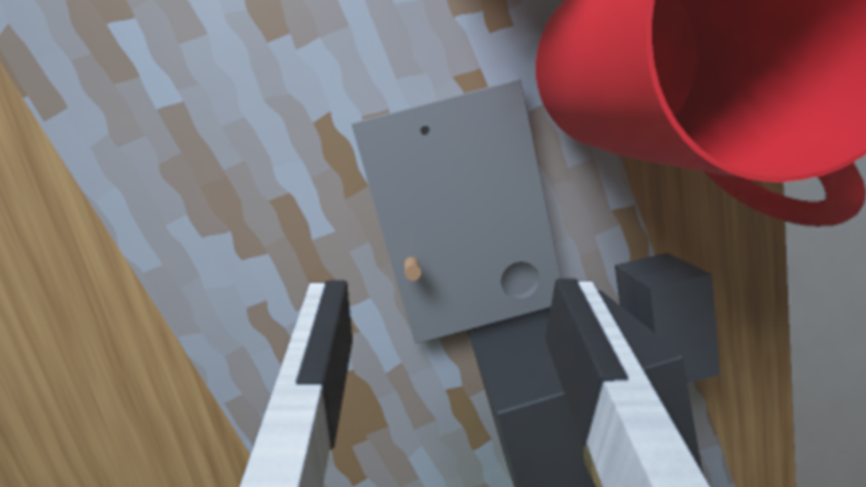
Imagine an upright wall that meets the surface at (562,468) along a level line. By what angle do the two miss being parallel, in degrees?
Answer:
90°
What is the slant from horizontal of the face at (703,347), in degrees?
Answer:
0°
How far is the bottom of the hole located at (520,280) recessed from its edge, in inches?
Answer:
0.2 in
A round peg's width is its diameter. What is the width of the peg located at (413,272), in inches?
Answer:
0.3 in
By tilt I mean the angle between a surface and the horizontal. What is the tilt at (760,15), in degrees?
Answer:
88°
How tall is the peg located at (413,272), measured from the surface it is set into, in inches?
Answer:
0.5 in
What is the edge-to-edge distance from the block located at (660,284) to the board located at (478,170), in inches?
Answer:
1.2 in
